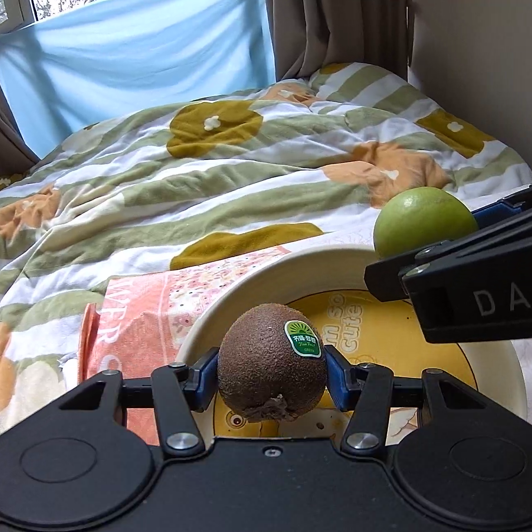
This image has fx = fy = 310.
Setting something down next to the green apple but not between the green apple and the brown kiwi, which side of the green apple should it go, left or right? Return JSON.
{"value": "right"}
Coming at the brown kiwi from the same side as the green apple: is that the left or right in the camera image? Return JSON.
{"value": "right"}
If this photo were flipped upside down, would the green apple appear below the brown kiwi? Return JSON.
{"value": "yes"}
